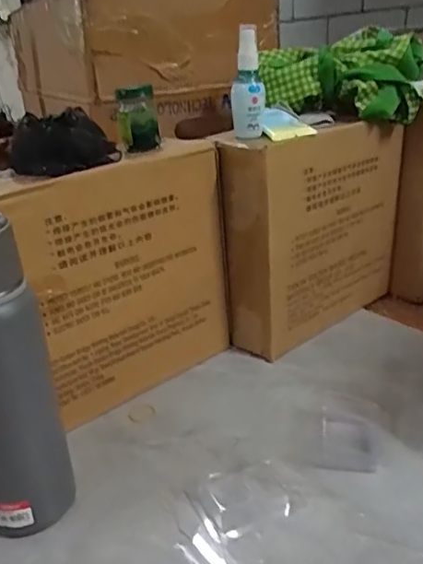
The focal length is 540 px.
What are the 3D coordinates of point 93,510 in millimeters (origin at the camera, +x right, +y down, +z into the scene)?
(-106, 205, 486)

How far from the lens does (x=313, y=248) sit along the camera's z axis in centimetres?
69.4

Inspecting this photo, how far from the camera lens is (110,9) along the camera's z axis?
0.74 metres

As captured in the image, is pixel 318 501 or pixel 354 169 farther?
pixel 354 169

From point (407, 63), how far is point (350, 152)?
12.7 cm

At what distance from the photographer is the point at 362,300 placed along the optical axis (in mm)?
812

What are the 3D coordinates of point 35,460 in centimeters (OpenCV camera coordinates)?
(-14.8, 15.0, 45.3)

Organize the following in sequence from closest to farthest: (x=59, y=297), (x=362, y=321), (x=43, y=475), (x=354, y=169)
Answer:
(x=43, y=475) < (x=59, y=297) < (x=354, y=169) < (x=362, y=321)

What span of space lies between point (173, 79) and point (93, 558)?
24.94 inches

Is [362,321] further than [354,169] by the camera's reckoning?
Yes

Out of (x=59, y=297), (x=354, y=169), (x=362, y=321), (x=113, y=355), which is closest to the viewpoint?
(x=59, y=297)

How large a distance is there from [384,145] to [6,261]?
0.55m

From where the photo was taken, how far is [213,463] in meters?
0.54

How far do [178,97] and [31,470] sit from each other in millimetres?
567

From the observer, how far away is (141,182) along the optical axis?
0.57 m

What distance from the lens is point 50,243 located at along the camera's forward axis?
0.52 m

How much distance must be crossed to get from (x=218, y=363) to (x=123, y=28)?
482 millimetres

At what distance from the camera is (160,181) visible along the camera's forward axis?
58.7 cm

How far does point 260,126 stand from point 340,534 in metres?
0.44

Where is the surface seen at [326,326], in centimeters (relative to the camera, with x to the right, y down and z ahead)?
(15.9, 6.2, 75.7)

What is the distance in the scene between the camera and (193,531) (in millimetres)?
459

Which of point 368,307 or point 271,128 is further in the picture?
point 368,307

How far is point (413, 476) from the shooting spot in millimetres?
493
